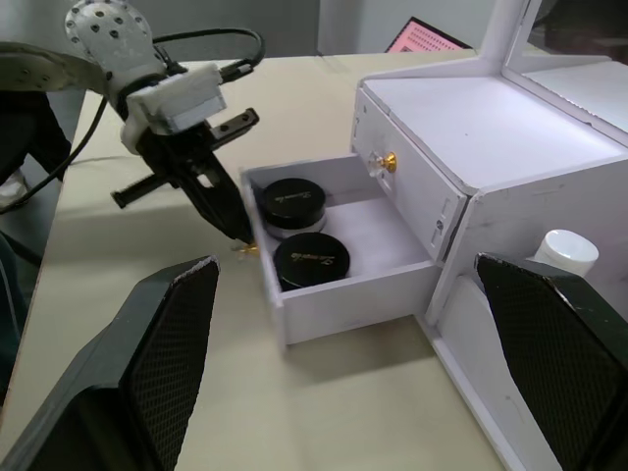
For pixel [340, 382] and pixel [585, 289], whose distance to the camera is larger?
Answer:
Pixel [340, 382]
What distance separates pixel [561, 373] from the camera? In m, please.
Answer:
0.070 m
What's the distance to pixel [160, 408] from the camera position? In m, please.
Answer:
0.064 m
Does pixel [244, 201] appear deeper in the image than pixel [412, 421]? (yes/no)
Answer:
Yes
How far away does pixel [198, 356] sit from the point where this was shot? In m, please.
Answer:
0.082 m
